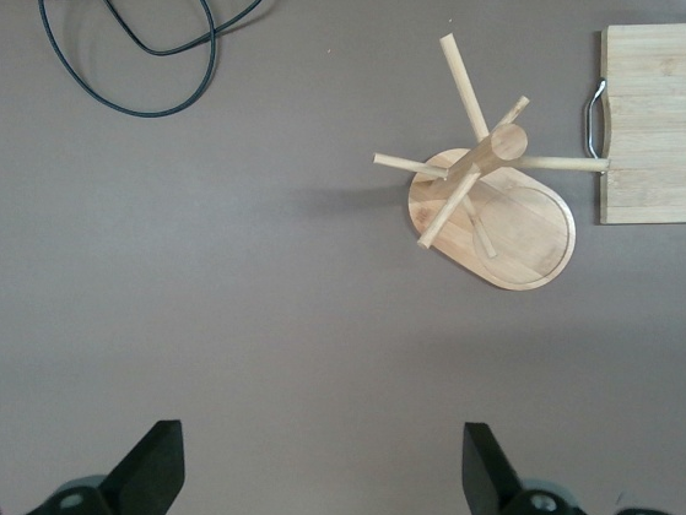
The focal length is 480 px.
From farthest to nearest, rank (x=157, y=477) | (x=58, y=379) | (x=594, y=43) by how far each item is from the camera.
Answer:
(x=58, y=379) → (x=594, y=43) → (x=157, y=477)

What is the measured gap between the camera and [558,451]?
1.975ft

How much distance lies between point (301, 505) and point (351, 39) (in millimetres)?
603

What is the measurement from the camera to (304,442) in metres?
0.61

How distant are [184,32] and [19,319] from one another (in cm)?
42.8

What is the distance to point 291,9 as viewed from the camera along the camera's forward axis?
0.60 meters

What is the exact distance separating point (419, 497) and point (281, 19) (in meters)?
0.64

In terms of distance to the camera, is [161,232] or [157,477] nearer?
[157,477]

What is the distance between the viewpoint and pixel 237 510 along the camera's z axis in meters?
0.62

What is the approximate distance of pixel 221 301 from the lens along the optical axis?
0.61 metres

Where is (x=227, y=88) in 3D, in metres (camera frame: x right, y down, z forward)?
(-0.145, -0.211, 0.604)

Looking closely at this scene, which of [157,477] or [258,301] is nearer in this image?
[157,477]

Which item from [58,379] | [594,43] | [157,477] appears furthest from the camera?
[58,379]

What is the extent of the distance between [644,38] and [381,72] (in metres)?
0.32

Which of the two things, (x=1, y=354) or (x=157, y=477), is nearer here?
(x=157, y=477)

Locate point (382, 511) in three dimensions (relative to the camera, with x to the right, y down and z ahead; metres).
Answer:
(0.052, 0.336, 0.613)

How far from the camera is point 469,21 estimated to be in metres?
0.59

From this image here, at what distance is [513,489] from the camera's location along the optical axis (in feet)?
0.37

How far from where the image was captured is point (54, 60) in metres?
0.61

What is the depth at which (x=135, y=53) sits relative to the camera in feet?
1.99

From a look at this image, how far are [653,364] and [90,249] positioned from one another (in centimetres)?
74.0

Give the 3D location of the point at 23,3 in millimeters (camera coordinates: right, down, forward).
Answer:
(-401, -320, 611)

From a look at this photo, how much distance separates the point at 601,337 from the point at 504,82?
13.59 inches
